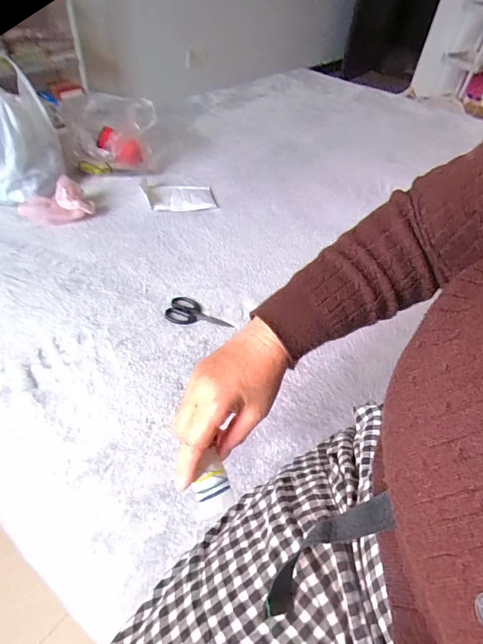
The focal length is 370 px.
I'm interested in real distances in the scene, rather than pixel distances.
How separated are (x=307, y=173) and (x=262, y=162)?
13.5 centimetres

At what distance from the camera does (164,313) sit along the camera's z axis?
2.131 ft

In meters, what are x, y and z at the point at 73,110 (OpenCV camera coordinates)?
(-0.467, -0.588, 1.038)

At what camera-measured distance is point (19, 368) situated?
52.6cm

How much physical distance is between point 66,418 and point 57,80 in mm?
2268

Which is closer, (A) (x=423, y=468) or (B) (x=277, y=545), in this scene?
(A) (x=423, y=468)

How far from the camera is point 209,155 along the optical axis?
1.113 meters

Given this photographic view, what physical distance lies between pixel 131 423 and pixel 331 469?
263mm

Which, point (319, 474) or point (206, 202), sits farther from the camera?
point (206, 202)

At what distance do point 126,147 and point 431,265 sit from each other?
2.898 ft

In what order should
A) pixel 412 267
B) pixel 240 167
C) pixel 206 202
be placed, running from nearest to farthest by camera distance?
pixel 412 267, pixel 206 202, pixel 240 167

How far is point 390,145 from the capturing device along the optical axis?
122.0 cm

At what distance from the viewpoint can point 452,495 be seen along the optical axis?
17.1 cm

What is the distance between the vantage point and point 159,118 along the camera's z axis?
121.6 centimetres

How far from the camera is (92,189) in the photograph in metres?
0.907

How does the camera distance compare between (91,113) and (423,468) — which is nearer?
(423,468)

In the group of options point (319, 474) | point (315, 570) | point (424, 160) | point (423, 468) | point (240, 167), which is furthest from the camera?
point (424, 160)

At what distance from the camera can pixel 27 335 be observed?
56.8 cm

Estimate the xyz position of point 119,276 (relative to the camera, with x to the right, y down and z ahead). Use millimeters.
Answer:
(-229, -85, 699)

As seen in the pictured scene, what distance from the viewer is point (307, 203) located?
94.9 centimetres

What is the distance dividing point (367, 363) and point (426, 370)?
1.386 ft

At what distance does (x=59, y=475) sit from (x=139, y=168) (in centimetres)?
83.5

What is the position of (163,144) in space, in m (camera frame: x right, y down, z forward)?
(-0.234, -0.537, 1.127)
